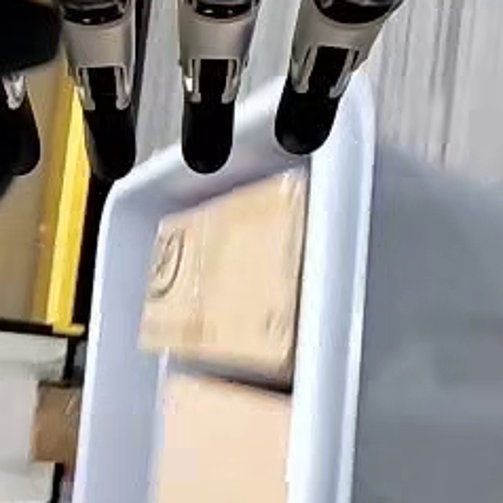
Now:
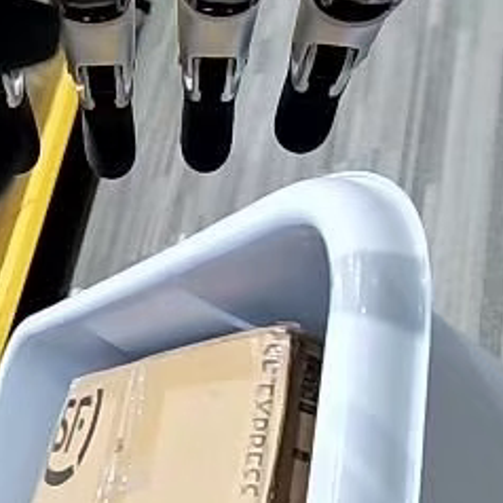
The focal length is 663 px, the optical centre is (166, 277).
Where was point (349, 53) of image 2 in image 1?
on the gripper
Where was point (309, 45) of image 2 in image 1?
on the gripper
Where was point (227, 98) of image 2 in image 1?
on the gripper
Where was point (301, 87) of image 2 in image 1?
on the gripper
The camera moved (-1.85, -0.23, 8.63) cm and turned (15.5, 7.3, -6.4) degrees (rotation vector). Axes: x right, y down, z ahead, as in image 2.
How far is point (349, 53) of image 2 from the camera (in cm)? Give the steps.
Same point in image 1: it moves with the camera, so can't triangulate
Depth by eye ≈ 14.6 cm
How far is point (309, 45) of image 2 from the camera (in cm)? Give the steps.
Same point in image 1: it moves with the camera, so can't triangulate
Depth by eye ≈ 14.6 cm
